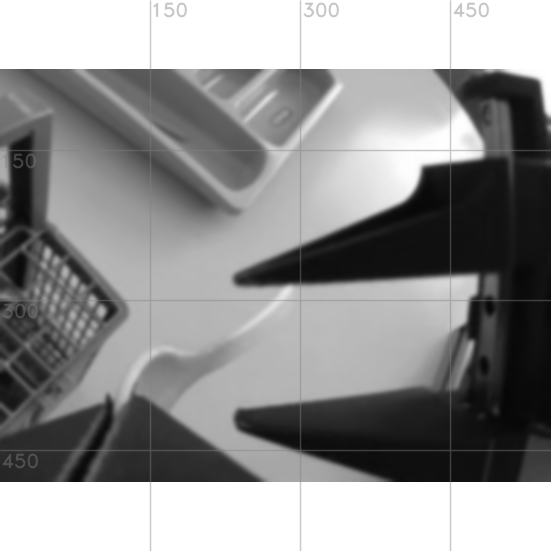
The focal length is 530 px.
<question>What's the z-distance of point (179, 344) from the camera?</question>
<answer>about 38.8 cm</answer>
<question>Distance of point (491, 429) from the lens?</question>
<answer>about 15.8 cm</answer>
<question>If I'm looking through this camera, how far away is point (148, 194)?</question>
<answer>about 43.9 cm</answer>
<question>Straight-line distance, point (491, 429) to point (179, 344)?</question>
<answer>about 27.1 cm</answer>
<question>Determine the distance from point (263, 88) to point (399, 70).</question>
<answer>about 32.2 cm</answer>
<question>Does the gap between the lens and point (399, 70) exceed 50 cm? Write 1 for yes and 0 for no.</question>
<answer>1</answer>
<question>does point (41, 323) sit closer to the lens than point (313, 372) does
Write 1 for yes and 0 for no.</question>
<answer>1</answer>
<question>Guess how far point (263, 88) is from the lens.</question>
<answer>about 56.8 cm</answer>
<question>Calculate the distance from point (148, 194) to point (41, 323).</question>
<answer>about 22.1 cm</answer>
